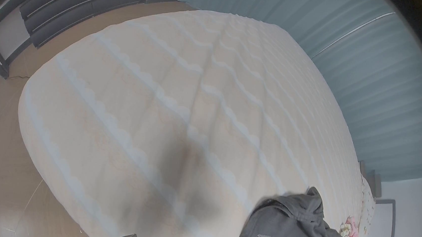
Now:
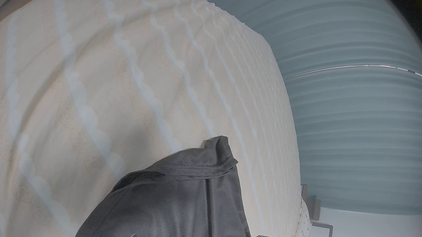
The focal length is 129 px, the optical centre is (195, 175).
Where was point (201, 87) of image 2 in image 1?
[274, 89]
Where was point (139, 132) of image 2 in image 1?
[258, 123]
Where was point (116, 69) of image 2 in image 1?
[232, 85]
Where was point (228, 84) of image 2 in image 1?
[284, 81]
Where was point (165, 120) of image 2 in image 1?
[267, 115]
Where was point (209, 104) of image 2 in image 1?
[282, 100]
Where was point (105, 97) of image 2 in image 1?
[235, 103]
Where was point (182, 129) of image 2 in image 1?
[276, 119]
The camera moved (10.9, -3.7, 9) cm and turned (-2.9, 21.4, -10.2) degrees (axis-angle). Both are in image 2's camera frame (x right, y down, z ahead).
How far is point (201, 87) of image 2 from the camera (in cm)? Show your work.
Match in image 1: (274, 89)
Lens distortion: too large to triangulate
Estimated depth ≈ 19.1 cm
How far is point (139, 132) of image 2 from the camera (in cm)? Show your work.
Match in image 1: (258, 123)
Lens distortion: too large to triangulate
Estimated depth ≈ 13.4 cm
